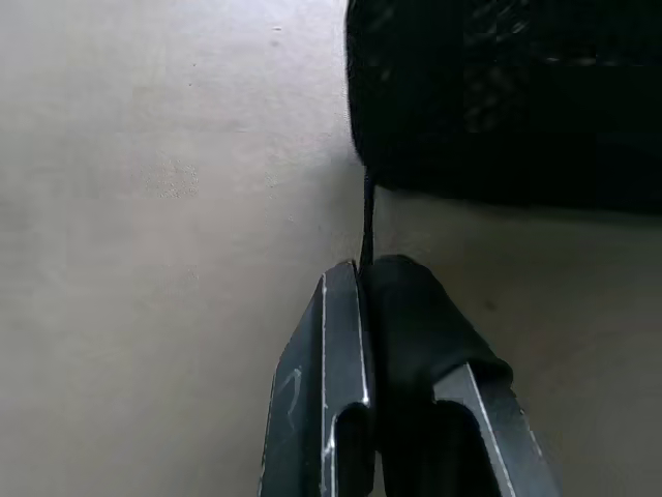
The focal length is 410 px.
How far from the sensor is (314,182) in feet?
0.39

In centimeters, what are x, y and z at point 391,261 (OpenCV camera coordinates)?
(1.3, 0.2, 8.5)

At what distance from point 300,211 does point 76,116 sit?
9.9cm

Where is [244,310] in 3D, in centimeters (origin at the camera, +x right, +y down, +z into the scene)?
(-2.2, 1.5, 10.5)

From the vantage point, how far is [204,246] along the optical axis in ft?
0.38

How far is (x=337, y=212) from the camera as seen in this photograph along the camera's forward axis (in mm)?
115

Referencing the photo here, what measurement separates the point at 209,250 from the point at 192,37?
0.309ft

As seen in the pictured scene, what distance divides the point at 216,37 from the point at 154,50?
0.03 m

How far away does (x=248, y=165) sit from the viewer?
0.414 ft

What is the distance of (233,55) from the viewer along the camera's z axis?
0.486 feet

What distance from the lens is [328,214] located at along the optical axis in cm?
11.5

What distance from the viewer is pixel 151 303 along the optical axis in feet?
0.35

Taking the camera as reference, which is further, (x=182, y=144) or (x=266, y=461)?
(x=182, y=144)

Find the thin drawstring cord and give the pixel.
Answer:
(368, 216)

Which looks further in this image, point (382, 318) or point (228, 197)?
point (228, 197)

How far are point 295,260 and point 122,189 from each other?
0.210ft

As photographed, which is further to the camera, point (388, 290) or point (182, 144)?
point (182, 144)

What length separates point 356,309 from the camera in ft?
0.23
